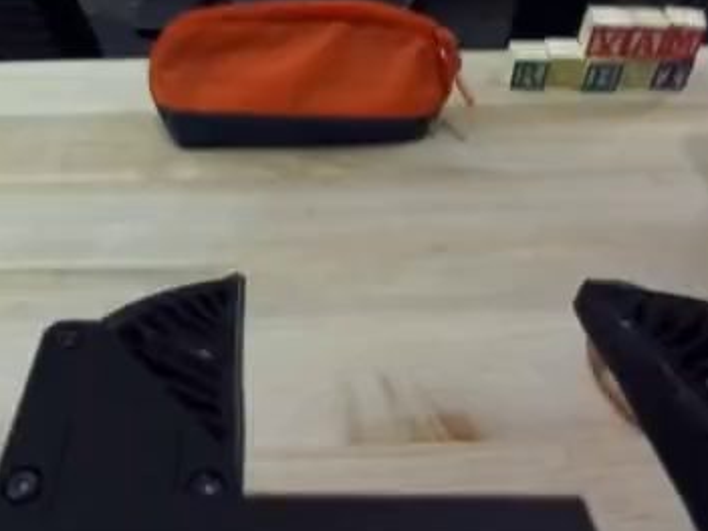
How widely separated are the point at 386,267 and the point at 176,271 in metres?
0.140

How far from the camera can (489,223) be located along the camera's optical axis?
0.537 meters

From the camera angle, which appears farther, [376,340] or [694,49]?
[694,49]

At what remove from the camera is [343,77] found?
0.557 metres

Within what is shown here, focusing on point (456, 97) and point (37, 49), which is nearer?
point (456, 97)

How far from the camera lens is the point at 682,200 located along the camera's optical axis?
1.869 ft

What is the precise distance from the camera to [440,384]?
43.7 centimetres

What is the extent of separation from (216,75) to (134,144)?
3.53 inches

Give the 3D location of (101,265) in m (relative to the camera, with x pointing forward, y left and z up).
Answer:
(0.477, 0.169, 0.000)

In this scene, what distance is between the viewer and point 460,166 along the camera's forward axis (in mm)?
580

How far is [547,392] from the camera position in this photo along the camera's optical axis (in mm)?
442

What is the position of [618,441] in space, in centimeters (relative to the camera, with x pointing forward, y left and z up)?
(42.4, -14.0, -9.4)

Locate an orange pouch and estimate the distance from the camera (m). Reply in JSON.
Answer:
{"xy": [307, 67], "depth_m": 0.549}

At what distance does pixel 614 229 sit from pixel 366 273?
18.1 cm

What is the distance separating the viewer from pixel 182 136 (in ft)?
1.851

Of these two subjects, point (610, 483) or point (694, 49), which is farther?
point (694, 49)

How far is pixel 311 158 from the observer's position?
57.4cm

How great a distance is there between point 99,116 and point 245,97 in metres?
0.138
